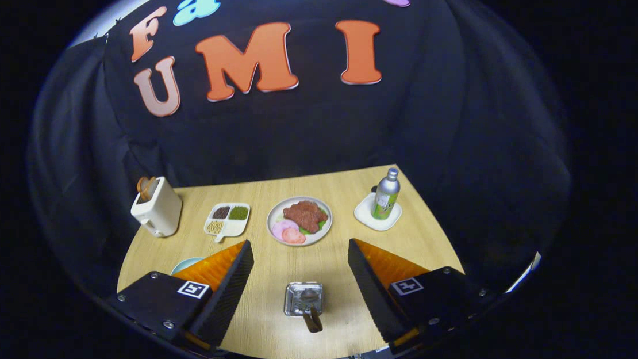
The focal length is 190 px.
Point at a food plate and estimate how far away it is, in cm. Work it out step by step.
Pixel: (299, 221)
Opposite edges: (266, 221), (332, 221)
Apparent size = 332 − 266 = 66 px
Actual size ≈ 20.5 cm
Depth = focal length × actual size ÷ apparent size = 190 × 20.5 ÷ 66 = 59.0 cm
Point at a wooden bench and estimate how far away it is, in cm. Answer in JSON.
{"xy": [433, 240], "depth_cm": 41.6}
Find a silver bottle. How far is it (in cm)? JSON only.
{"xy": [385, 194], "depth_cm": 46.1}
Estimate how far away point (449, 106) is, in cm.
61.0
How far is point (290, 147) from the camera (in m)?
0.769
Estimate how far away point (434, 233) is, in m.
0.435
